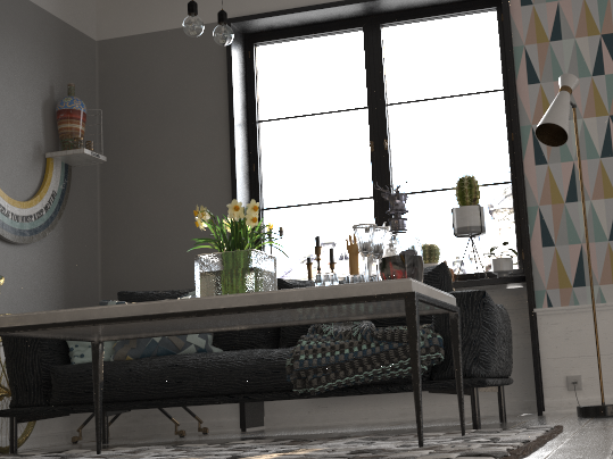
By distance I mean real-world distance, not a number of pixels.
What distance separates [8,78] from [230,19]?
57.3 inches

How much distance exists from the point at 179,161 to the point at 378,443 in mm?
3496

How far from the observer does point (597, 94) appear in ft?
18.9

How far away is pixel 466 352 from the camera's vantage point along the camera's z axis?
13.6ft

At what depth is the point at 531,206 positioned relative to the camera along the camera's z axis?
578 cm

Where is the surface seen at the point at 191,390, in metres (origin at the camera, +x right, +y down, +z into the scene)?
(-0.50, 0.70, 4.45)

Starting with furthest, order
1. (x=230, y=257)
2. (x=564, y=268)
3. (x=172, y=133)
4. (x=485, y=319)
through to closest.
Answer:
1. (x=172, y=133)
2. (x=564, y=268)
3. (x=485, y=319)
4. (x=230, y=257)

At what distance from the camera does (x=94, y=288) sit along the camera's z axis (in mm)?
6561

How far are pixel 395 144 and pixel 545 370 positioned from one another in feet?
109

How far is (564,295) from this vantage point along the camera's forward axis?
5.65 meters

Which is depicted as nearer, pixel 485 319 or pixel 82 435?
pixel 485 319

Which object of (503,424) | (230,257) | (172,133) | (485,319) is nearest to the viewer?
(230,257)

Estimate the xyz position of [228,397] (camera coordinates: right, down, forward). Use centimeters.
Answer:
(-34, 73, 441)

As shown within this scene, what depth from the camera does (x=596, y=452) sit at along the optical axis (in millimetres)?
2491

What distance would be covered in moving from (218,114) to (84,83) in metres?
0.92

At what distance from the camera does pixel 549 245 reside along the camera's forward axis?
572cm

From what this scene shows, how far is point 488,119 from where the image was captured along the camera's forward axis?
37.5 meters

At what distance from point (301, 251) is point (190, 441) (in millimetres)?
34018

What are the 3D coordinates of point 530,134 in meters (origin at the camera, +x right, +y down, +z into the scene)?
(1.32, -0.56, 5.84)

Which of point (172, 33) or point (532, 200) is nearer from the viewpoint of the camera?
point (532, 200)

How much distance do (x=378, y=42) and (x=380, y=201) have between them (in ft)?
3.41

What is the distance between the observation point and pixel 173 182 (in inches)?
258

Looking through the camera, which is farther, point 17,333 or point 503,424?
point 503,424
